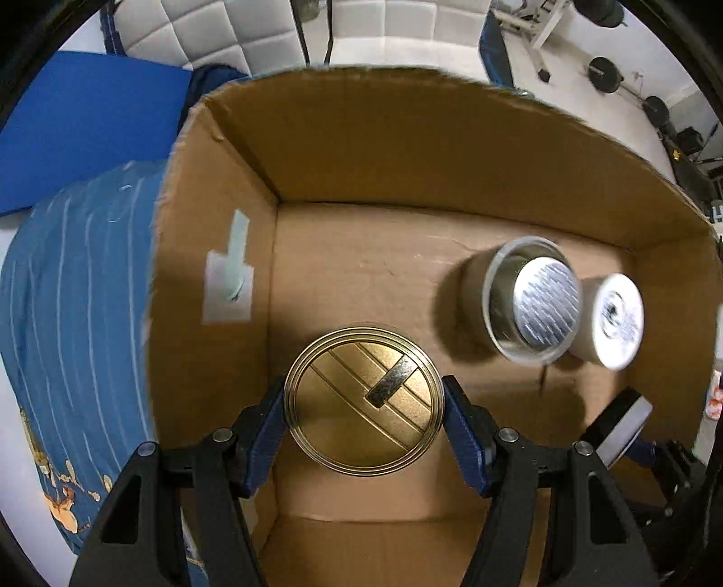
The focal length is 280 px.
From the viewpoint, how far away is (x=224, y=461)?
61 mm

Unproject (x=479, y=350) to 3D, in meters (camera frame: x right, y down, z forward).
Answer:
(0.078, 0.030, 0.169)

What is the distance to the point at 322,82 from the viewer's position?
6.7 centimetres

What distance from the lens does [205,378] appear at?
0.099 m

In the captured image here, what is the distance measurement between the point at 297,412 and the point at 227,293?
2.41 inches

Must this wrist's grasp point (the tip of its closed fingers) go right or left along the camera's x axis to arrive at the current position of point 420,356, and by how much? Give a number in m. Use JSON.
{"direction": "right", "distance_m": 0.022}

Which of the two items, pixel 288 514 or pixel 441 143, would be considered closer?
pixel 441 143

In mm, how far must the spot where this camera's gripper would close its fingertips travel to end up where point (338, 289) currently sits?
59

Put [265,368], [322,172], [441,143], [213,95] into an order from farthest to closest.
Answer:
[265,368] → [322,172] → [441,143] → [213,95]

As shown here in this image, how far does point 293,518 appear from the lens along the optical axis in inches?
6.58

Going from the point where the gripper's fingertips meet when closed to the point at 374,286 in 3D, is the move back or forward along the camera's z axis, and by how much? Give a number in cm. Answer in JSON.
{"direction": "forward", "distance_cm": 3.6}

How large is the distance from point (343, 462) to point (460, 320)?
0.370 ft

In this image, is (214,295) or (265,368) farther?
(265,368)

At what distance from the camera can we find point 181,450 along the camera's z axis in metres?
0.065

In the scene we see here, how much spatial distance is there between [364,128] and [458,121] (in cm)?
3.7

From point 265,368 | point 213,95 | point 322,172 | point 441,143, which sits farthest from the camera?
point 265,368

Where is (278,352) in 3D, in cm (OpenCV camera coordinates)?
(-5.2, 3.0, 16.8)

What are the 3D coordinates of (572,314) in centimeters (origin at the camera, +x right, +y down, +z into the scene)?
(11.2, 0.5, 11.5)

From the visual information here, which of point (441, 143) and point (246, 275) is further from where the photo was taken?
point (246, 275)

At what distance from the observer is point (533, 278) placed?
0.375ft

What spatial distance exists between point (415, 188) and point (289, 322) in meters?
0.110

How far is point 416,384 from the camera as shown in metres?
0.100

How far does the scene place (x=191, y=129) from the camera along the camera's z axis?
0.220 feet

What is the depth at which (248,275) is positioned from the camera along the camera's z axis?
0.438 feet

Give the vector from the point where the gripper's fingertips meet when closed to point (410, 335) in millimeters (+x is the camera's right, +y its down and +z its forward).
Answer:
(31, -16, 38)

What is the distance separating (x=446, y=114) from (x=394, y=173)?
50 millimetres

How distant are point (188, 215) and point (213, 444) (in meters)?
0.076
